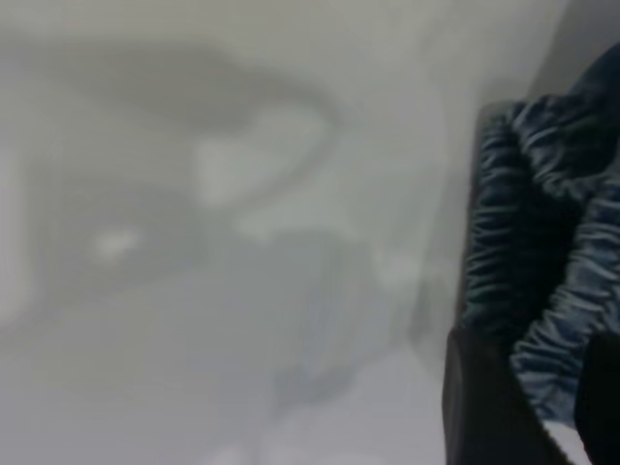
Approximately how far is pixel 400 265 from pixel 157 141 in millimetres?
95

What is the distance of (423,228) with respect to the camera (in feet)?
0.715

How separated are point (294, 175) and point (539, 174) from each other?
0.082 meters

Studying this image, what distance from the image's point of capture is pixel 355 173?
8.07 inches

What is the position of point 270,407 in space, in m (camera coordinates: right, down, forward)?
(-0.016, 0.057, 0.202)

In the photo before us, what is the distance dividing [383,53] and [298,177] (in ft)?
0.172

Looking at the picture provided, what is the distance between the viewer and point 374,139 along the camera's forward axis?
206 millimetres

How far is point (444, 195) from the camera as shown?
0.721 feet

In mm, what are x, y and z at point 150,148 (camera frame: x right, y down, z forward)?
(-50, -27, 178)

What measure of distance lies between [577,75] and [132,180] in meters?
0.174

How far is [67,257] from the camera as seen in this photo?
172 mm

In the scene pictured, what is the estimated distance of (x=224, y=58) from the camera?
0.184m

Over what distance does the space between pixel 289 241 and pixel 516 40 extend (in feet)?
0.382

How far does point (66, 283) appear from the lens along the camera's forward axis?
17.3 centimetres

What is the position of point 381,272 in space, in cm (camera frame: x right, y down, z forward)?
(2.3, 1.2, 21.3)

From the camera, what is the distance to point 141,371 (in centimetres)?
18.4

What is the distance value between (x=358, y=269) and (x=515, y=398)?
0.114m

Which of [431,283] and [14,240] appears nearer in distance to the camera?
[14,240]

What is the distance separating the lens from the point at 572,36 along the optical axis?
23.4 centimetres
